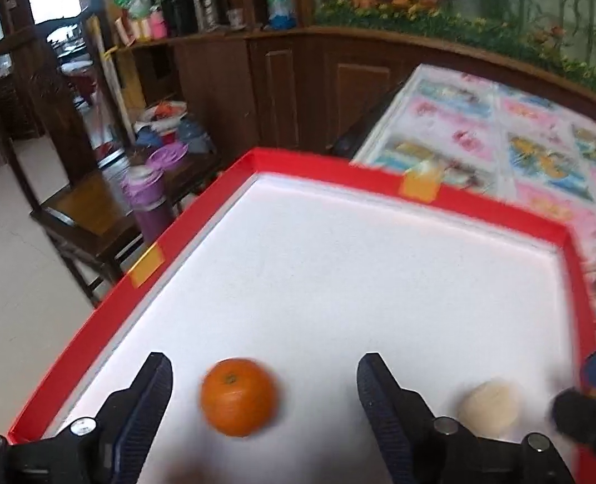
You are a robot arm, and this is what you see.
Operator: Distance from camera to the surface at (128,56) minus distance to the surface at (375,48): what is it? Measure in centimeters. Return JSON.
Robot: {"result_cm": 36.2}
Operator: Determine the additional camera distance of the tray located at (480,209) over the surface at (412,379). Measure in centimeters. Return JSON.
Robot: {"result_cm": 7.6}
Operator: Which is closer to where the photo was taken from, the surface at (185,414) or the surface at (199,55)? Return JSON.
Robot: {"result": "surface at (185,414)"}
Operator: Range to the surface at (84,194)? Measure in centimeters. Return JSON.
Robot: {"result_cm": 81.1}
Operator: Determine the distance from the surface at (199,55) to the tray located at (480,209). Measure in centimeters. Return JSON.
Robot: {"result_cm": 152.3}
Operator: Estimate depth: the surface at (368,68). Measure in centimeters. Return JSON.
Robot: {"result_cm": 127.9}
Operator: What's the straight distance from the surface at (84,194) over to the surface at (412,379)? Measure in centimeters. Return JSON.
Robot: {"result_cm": 94.3}
